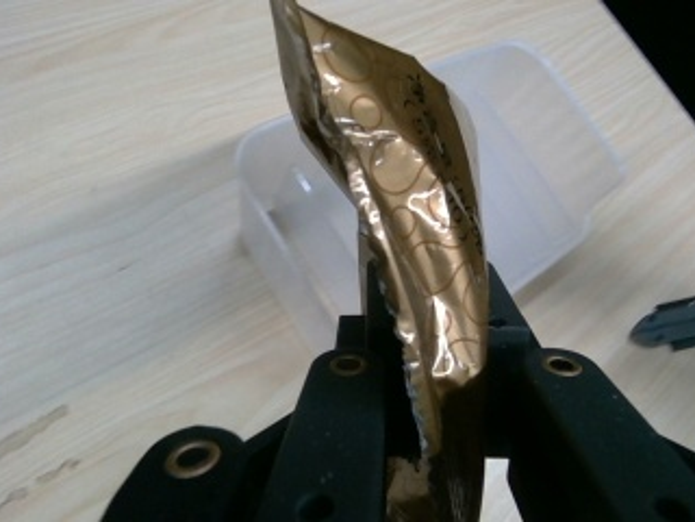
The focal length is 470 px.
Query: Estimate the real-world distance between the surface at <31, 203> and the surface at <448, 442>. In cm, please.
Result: 29.4
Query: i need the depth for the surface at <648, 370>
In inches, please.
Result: 14.5
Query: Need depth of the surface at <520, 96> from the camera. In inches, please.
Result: 13.6
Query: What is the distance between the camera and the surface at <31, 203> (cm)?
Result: 28.4
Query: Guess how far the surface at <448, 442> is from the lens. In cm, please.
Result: 7.3
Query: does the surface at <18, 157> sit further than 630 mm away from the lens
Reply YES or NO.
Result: NO
